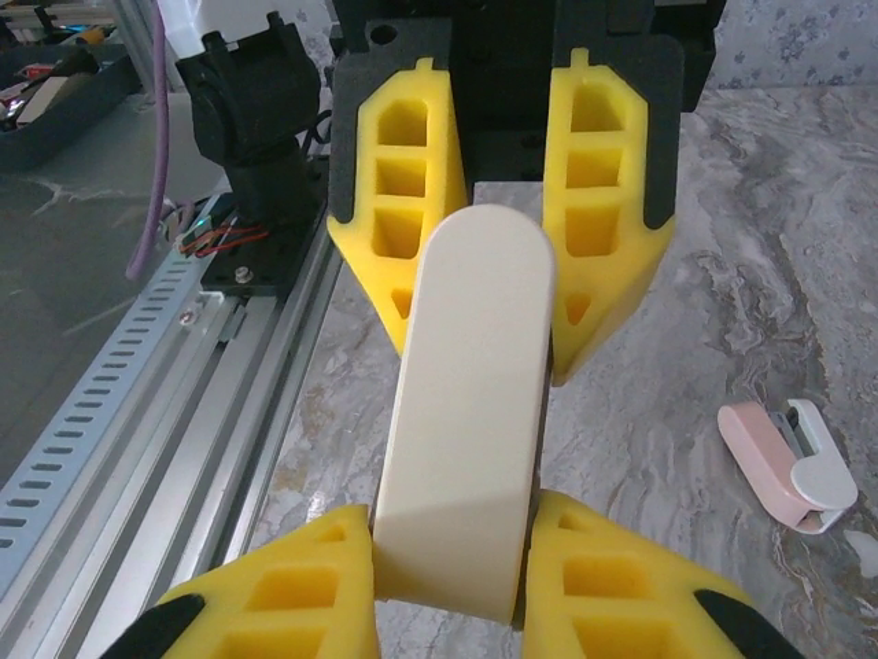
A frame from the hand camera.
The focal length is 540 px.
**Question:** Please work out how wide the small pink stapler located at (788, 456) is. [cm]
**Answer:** 4.3

